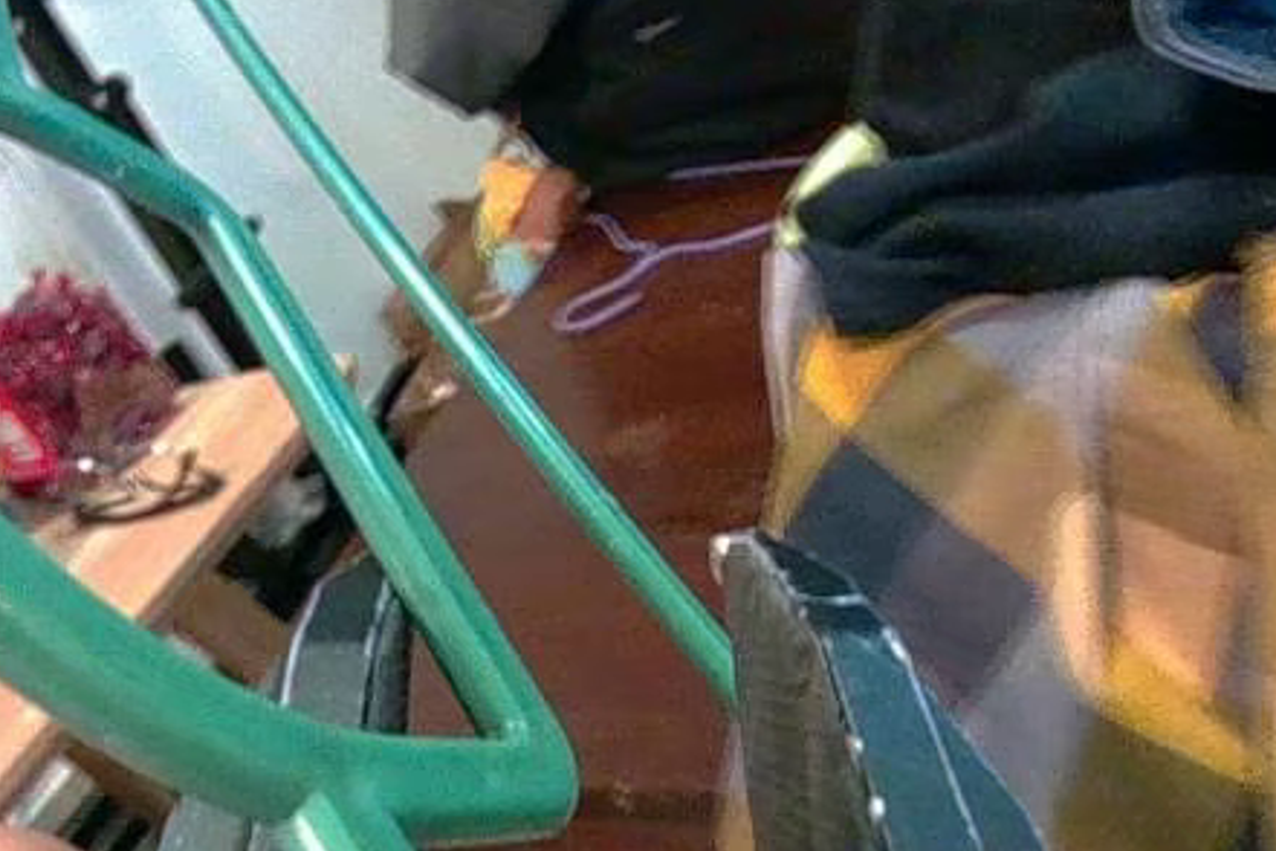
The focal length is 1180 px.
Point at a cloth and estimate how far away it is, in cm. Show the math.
Position in the image: (1141, 169)
Edge pixels: (1079, 65), (1120, 275)
Span in the image = sqrt((1120 - 1079)^2 + (275 - 65)^2) = 214 px
Real span: about 4.8 cm
Depth = focal length * real span / span in the image = 1180 * 4.8 / 214 = 26.5 cm
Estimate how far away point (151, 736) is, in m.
0.06
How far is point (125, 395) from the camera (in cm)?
90.9
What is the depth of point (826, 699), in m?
0.08
